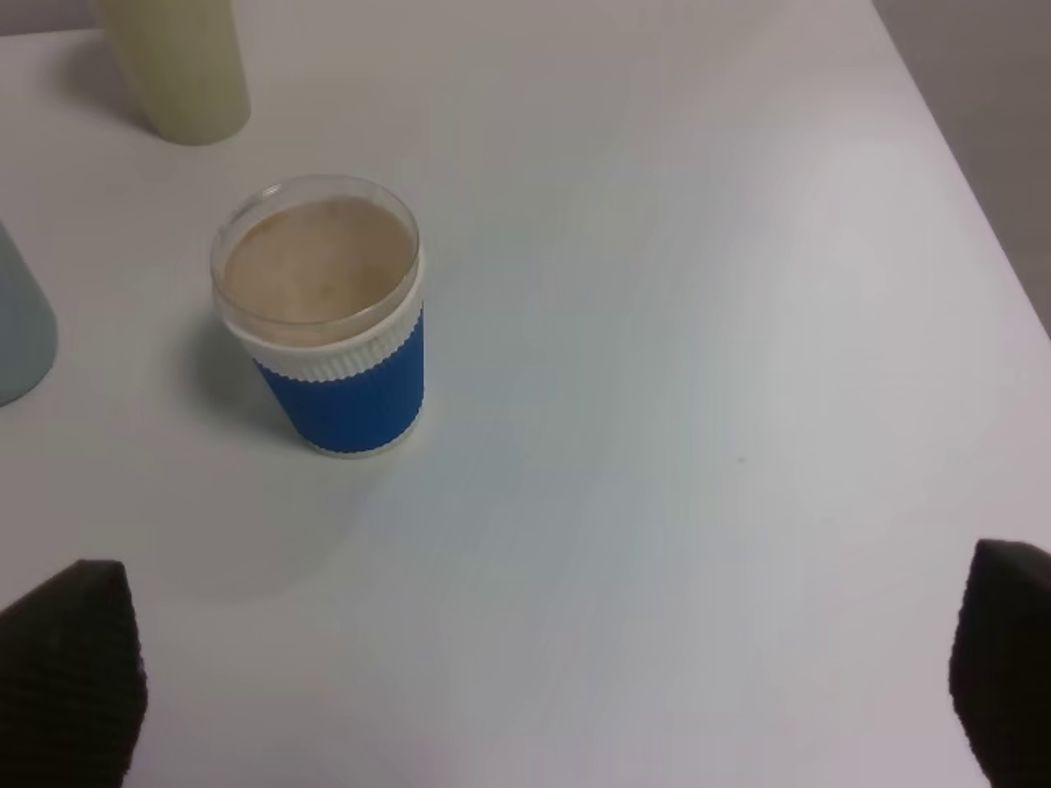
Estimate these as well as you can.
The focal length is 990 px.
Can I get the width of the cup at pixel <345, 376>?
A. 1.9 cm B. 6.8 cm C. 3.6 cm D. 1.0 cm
B

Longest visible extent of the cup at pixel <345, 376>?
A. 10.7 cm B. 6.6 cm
A

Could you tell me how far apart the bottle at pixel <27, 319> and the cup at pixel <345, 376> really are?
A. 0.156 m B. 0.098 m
A

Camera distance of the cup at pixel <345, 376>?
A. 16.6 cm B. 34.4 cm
B

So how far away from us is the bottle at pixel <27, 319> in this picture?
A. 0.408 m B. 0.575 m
A

